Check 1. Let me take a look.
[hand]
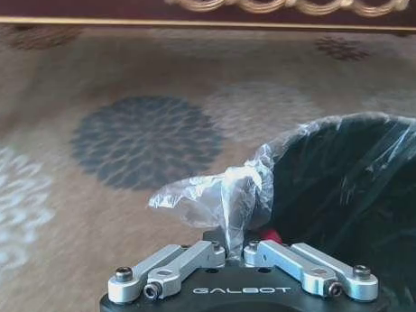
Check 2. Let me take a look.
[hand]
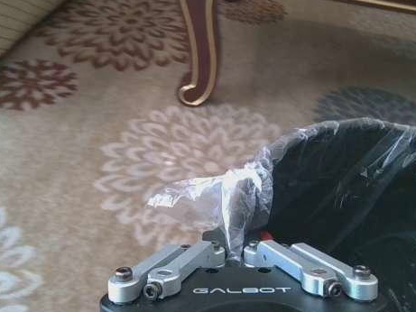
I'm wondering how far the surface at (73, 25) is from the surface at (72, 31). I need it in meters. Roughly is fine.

0.04 m.

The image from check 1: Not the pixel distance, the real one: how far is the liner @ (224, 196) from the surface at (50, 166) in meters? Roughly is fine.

0.73 m.

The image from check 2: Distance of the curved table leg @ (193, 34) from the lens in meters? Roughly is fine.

0.75 m.

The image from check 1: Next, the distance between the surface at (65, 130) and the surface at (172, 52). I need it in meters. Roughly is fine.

0.52 m.

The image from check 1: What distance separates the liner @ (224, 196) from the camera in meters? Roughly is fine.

0.17 m.

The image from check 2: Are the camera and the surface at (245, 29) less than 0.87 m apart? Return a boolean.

False

